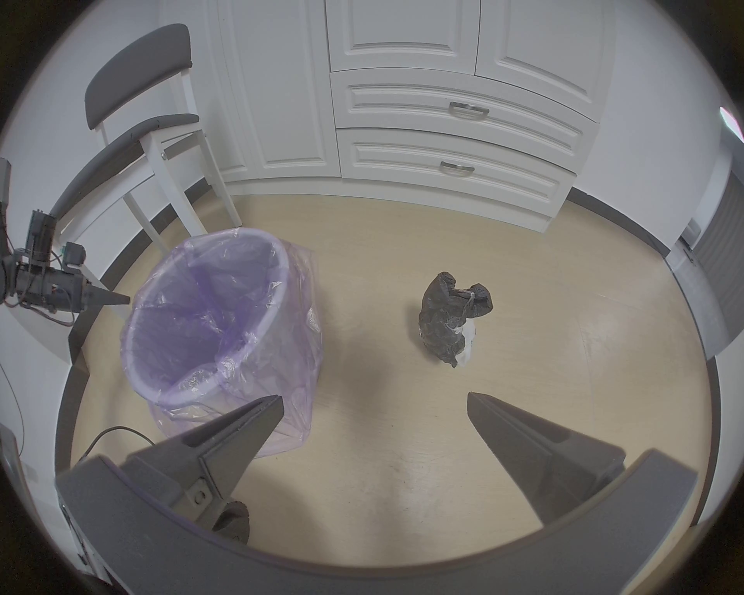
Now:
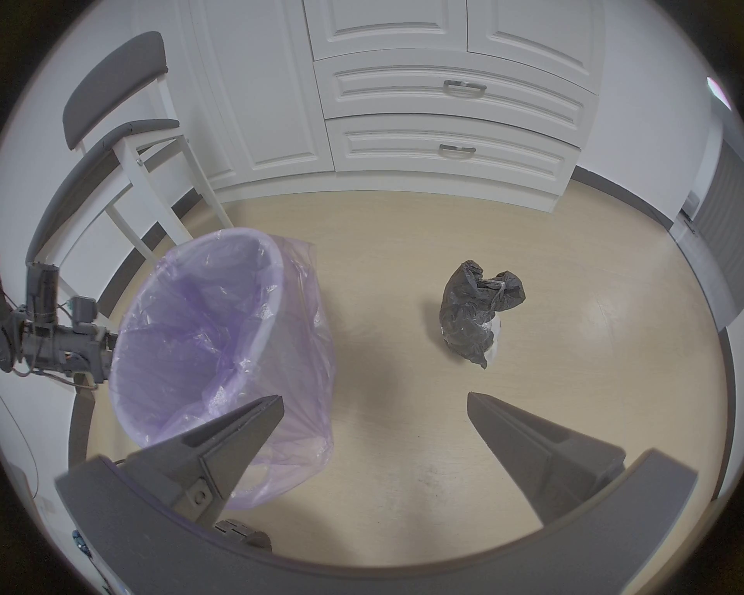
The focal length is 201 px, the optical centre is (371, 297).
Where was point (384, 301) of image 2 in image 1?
[374, 303]
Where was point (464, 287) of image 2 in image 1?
[438, 294]
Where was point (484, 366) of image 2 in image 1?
[453, 366]
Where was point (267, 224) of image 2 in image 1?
[273, 221]
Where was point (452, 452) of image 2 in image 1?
[421, 443]
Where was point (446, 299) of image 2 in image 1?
[424, 304]
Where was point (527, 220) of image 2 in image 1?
[518, 239]
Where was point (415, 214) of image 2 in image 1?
[412, 225]
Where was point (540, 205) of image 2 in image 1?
[533, 225]
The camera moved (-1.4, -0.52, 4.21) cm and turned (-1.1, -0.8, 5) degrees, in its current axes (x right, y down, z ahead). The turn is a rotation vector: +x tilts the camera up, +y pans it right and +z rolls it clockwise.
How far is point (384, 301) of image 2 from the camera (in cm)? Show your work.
Same point in image 1: (374, 303)
Lens distortion: small
Without the rotation = (374, 303) rotated by (1.1, 0.8, -5) degrees = (377, 299)
Disparity in x = 377 - 384 = -7 px, too small to triangulate
Depth by eye ~ 40.9 cm
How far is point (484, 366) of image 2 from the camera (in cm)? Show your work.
Same point in image 1: (453, 366)
Lens distortion: too large to triangulate
Depth by eye ~ 23.9 cm
